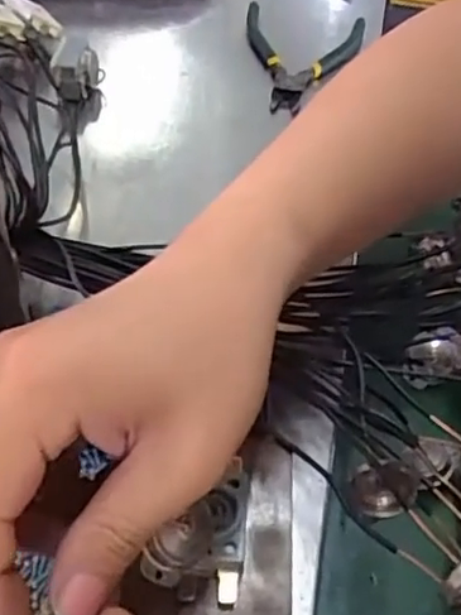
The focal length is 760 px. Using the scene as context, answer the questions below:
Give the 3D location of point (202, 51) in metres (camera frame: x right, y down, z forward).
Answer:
(-0.021, -0.194, 0.567)

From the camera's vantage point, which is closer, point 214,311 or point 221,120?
point 214,311

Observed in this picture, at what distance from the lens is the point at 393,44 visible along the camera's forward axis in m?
0.363

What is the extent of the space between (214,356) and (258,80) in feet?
1.181

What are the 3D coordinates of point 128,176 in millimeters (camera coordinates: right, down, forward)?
(-63, -81, 464)

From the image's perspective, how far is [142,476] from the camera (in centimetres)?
22.7

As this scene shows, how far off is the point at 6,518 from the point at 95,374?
4.5cm

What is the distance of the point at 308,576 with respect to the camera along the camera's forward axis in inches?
12.57

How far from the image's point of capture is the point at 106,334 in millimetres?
219

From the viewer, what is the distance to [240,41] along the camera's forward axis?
57.8cm

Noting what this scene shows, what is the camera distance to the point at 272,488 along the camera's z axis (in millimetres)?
315

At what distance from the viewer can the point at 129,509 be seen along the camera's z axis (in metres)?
0.227

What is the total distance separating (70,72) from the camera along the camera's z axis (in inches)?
19.59

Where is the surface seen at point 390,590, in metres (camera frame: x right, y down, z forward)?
(0.070, 0.124, 0.338)

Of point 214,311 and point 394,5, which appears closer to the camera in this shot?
point 214,311

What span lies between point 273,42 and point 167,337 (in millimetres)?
425

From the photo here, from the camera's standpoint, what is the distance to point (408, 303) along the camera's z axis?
15.28 inches

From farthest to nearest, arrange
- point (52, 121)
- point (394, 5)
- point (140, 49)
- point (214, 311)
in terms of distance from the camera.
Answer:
point (394, 5) → point (140, 49) → point (52, 121) → point (214, 311)

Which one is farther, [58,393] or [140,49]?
[140,49]

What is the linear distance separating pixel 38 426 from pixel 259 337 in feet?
0.248

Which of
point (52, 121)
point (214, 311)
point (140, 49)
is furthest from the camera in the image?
point (140, 49)

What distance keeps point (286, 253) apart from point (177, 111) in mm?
282

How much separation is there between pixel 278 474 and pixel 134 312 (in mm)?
126
